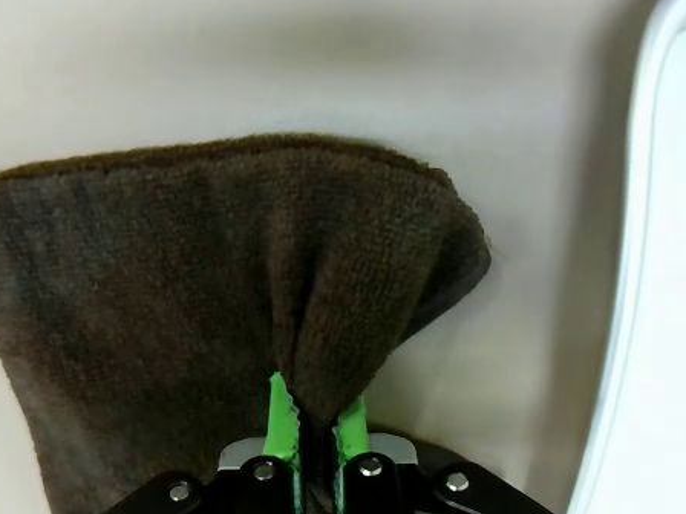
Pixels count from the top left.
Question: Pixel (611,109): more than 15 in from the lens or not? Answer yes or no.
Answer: no

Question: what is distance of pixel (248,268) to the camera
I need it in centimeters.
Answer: It's roughly 14.0 cm from the lens.

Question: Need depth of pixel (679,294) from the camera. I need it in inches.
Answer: The camera is 6.3 in from pixel (679,294).

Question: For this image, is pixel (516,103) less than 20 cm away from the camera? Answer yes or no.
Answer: yes

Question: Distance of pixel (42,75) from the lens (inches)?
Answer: It's roughly 5.5 in from the lens.

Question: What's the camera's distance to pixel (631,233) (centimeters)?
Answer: It's 12.5 cm away.

